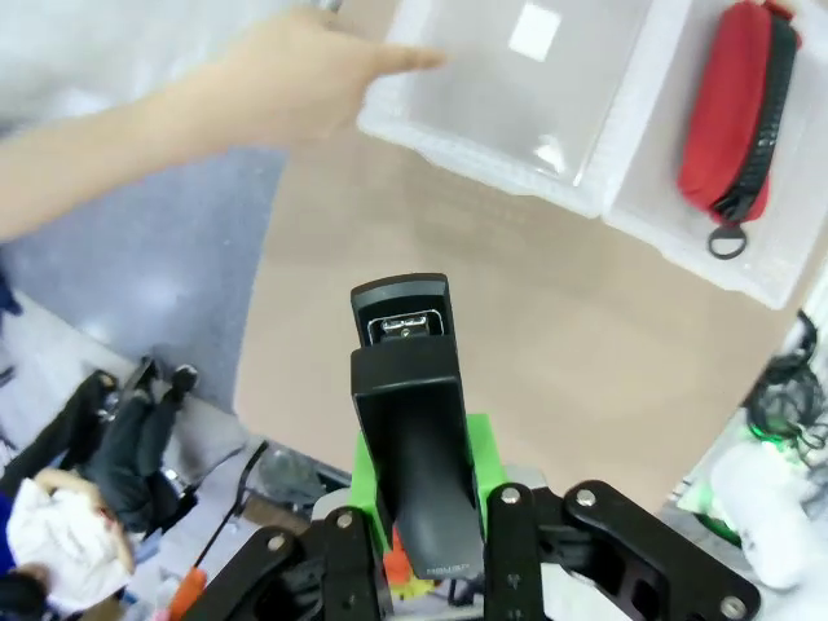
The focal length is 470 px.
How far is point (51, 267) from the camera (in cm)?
135.6
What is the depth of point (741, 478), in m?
0.57
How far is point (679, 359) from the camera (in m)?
0.47
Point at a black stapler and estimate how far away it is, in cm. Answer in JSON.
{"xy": [408, 414], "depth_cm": 11.2}
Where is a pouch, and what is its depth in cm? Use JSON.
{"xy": [738, 111], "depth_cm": 29.1}
